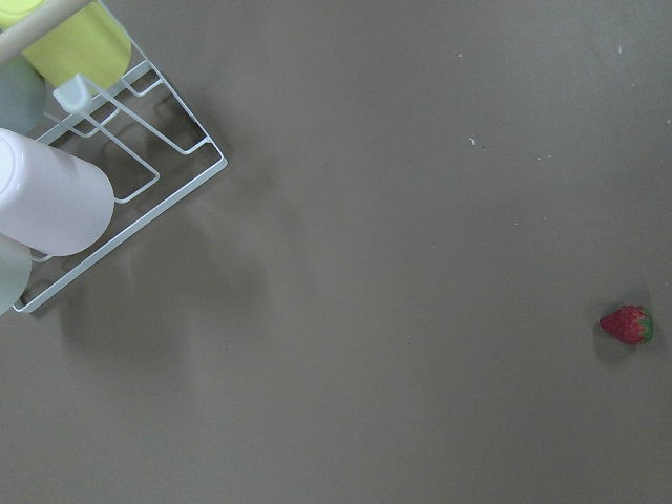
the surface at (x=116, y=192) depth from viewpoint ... 455 mm
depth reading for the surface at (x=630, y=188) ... 425 mm
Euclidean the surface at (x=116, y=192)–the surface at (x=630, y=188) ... 462 mm
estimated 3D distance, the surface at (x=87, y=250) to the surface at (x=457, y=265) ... 332 mm
